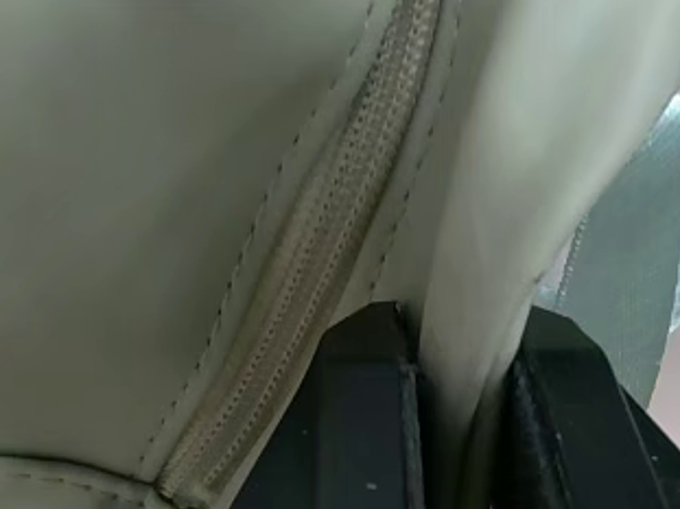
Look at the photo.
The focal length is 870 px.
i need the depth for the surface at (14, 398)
10.7 cm
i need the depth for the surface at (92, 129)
9.6 cm
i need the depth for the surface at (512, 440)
7.2 cm
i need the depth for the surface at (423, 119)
9.3 cm
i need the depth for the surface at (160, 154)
9.7 cm
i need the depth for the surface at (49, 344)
10.4 cm
